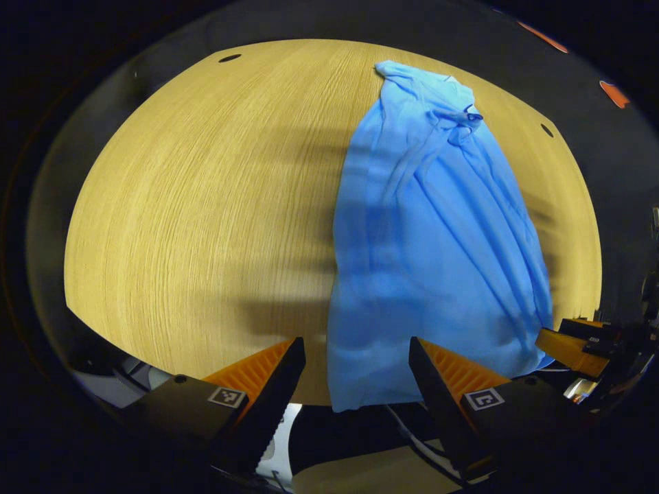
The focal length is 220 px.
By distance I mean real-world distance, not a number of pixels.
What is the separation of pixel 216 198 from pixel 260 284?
0.107 metres

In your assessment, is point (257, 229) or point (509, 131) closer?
point (257, 229)

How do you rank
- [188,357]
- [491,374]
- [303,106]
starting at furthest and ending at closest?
[303,106], [188,357], [491,374]

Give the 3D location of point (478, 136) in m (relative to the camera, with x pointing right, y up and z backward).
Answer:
(0.208, 0.188, -0.225)

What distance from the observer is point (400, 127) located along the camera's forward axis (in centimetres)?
22.2

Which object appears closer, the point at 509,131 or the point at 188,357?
the point at 188,357

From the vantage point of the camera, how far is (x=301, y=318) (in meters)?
0.178

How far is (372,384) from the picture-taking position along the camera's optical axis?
0.160 m

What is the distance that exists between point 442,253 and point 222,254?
207 millimetres

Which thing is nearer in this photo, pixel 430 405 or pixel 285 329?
pixel 430 405

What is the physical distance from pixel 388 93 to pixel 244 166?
0.753ft

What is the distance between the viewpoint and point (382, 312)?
0.580ft

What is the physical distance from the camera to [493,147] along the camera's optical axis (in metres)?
0.223

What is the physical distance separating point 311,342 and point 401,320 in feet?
0.269

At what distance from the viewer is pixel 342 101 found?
0.765ft

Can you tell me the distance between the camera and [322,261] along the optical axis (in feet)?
0.623

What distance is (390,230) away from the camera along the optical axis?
194 mm

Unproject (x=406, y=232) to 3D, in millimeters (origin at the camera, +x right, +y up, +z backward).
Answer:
(71, 15, -195)

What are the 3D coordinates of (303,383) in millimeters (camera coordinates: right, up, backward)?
(-28, -141, -165)

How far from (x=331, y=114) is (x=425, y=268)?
0.232 meters

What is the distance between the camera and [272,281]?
0.183 m

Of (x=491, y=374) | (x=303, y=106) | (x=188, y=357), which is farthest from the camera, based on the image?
(x=303, y=106)

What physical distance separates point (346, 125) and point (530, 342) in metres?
0.392
